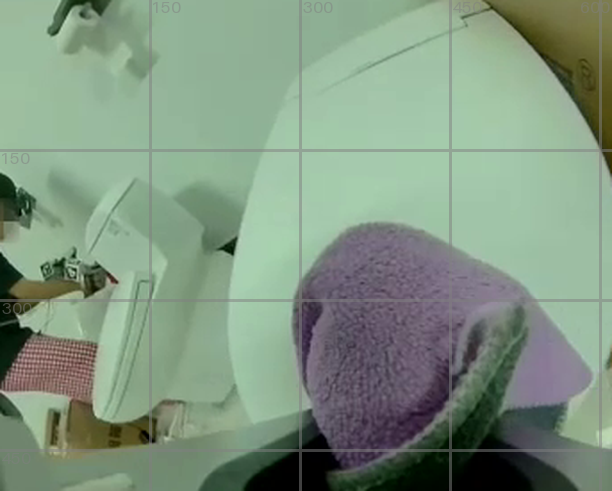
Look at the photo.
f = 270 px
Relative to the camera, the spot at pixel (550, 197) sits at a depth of 12.2 cm.
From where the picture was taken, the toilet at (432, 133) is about 22.1 cm away.
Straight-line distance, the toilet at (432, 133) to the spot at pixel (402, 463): 24.9 cm.
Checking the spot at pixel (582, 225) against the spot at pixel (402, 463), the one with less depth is the spot at pixel (402, 463).
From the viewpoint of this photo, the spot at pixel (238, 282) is 31.0 cm away.
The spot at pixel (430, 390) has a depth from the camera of 6.0 cm.
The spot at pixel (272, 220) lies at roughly 32.5 cm from the camera.
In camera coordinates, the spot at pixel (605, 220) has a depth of 9.1 cm.
